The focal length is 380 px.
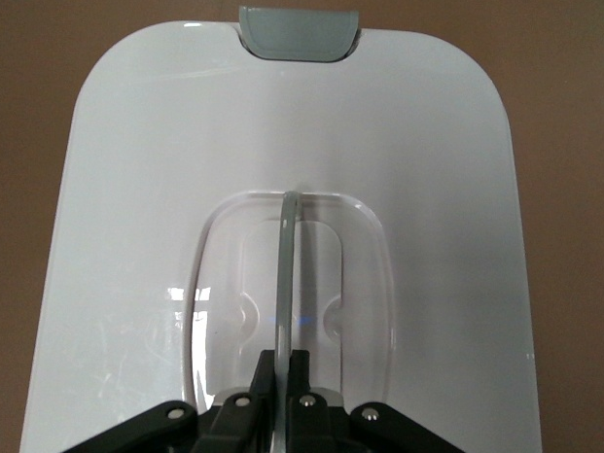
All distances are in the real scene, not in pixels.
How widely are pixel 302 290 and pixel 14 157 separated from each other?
33.0cm

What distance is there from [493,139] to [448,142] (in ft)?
0.082

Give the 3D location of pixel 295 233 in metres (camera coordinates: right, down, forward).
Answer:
(-0.003, 0.004, 0.188)

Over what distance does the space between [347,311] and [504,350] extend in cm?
7.8

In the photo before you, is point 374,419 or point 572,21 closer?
point 374,419

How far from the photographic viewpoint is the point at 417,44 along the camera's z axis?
0.212 meters

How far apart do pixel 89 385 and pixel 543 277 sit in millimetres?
354

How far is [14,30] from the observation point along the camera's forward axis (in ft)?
1.242

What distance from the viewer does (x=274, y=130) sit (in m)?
0.202

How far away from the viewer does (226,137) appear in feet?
0.658

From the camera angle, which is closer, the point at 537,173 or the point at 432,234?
the point at 432,234

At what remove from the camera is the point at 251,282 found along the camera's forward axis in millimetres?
184

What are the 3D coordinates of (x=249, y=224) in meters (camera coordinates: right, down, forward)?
(-0.026, -0.001, 0.191)

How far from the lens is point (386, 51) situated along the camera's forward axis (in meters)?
0.210

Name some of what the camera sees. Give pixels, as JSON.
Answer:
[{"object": "clear handle", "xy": [285, 275]}]

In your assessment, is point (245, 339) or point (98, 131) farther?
point (98, 131)

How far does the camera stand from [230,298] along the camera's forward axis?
0.597 feet

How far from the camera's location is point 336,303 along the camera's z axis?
181mm
